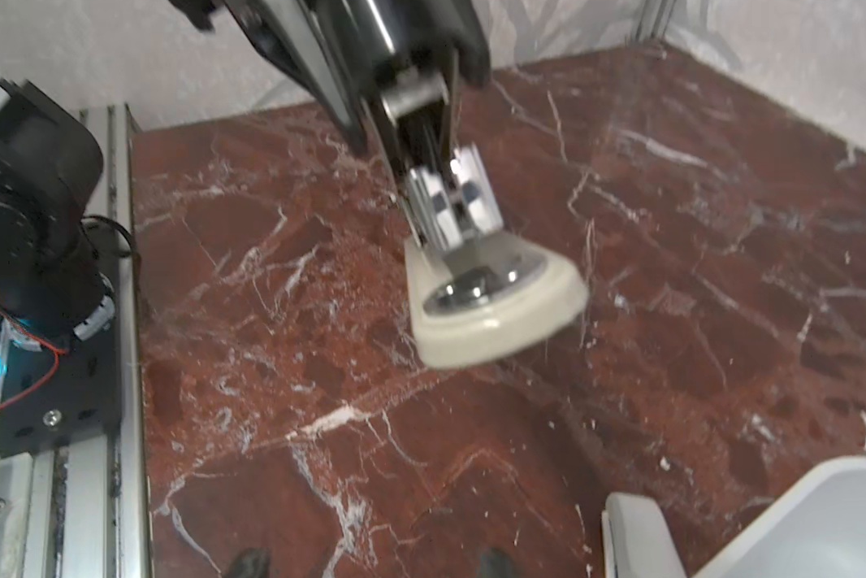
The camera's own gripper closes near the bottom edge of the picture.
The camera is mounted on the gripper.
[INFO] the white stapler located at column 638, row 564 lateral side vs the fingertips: right
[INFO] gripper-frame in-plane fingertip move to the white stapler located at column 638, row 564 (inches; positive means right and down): 5, 6
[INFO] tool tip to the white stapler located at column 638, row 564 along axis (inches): 4
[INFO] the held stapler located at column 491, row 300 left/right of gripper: right
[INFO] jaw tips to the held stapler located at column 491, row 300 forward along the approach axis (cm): 3
